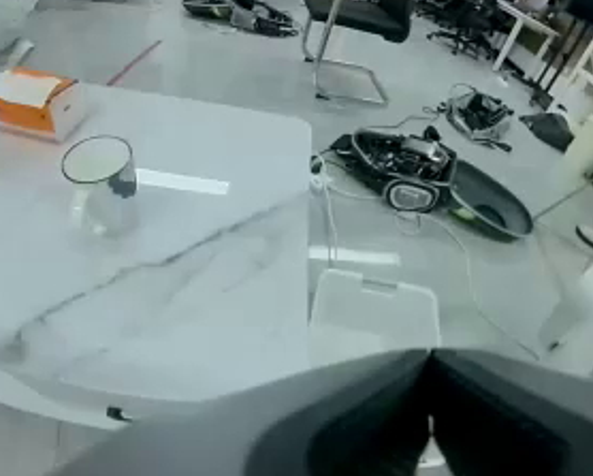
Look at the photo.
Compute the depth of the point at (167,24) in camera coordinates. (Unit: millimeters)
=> 1831 mm
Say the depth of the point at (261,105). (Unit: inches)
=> 55.3 in
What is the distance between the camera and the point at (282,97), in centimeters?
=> 148.3 cm
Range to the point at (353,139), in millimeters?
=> 1142 mm
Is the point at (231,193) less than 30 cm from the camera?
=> no
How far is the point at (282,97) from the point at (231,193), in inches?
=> 46.4 in
